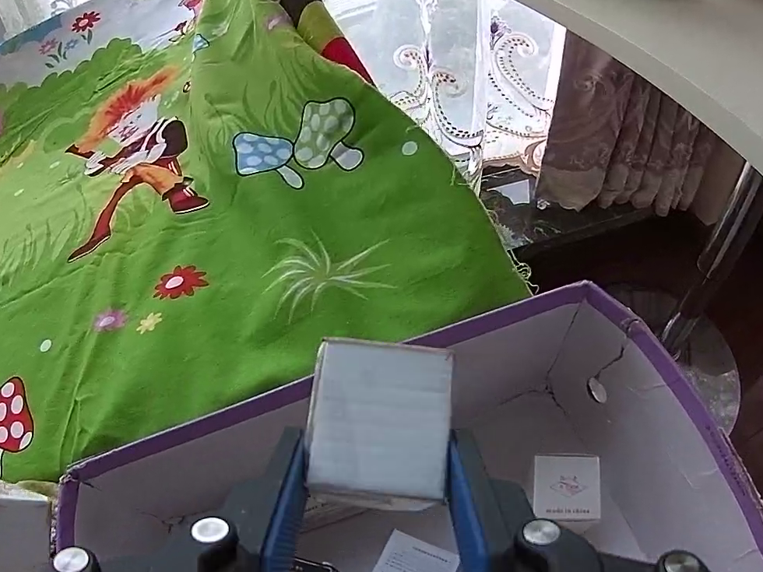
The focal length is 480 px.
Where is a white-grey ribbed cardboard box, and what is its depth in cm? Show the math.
Location: (380, 427)
Edges: (371, 508), (385, 343)
Span in pixels = √((385 − 371)² + (508 − 343)²) = 166 px
Real span ≈ 4.2 cm
Distance from the camera = focal length × real span ÷ span in pixels = 480 × 4.2 ÷ 166 = 12.1 cm
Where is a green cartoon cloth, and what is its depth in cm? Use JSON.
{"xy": [100, 236], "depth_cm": 31.6}
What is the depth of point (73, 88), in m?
0.456
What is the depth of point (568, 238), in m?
0.977
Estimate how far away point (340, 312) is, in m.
0.245
